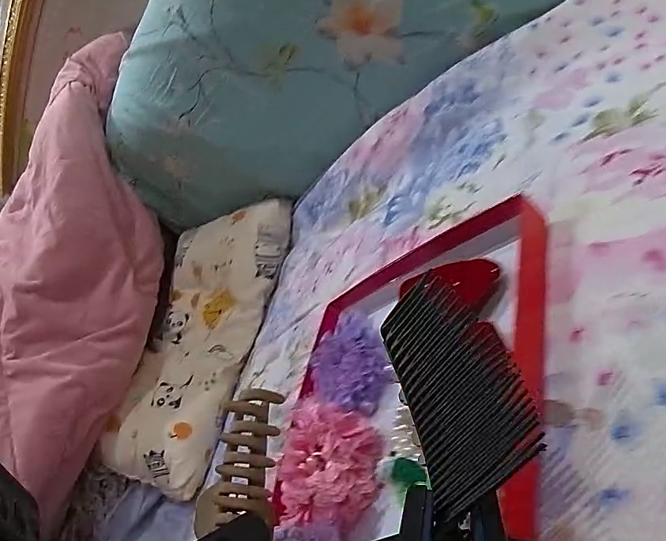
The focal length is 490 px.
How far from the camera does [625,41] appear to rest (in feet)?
1.037

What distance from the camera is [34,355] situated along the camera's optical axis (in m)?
0.601

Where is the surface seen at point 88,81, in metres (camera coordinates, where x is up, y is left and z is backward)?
(0.376, 0.478, -0.799)

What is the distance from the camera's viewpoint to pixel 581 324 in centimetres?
21.8

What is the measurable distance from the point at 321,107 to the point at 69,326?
45.8cm

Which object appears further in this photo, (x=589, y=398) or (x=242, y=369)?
(x=242, y=369)

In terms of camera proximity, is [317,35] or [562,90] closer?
[562,90]

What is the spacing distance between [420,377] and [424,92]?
0.403 meters

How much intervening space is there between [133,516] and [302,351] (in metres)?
0.395

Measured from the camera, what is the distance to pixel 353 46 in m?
0.504

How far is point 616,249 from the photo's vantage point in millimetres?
226

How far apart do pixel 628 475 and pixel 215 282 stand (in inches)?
25.94

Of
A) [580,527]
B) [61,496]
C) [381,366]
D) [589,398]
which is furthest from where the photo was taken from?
[61,496]

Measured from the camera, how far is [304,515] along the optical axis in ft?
0.924

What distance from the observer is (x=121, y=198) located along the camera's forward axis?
762 millimetres

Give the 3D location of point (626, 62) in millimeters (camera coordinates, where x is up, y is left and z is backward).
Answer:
(178, -213, -309)

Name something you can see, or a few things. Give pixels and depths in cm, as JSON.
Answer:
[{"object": "black comb headband", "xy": [460, 394], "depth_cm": 14.1}]

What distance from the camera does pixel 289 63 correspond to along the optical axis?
54.2cm
